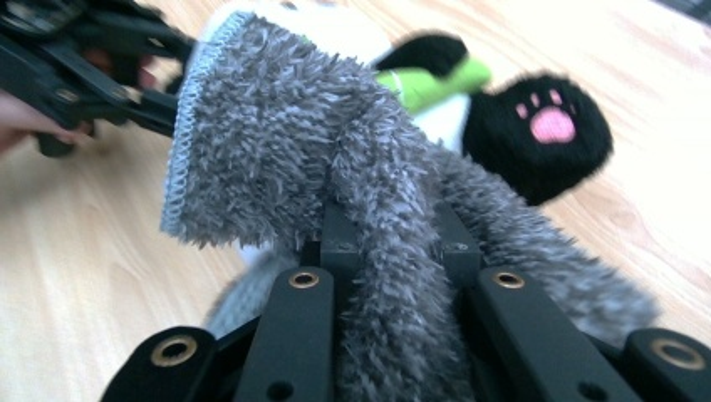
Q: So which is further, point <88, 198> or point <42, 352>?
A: Point <88, 198>.
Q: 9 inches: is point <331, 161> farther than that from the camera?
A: No.
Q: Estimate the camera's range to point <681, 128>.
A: 9.9 inches.
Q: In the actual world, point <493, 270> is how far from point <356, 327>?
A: 1.2 inches.
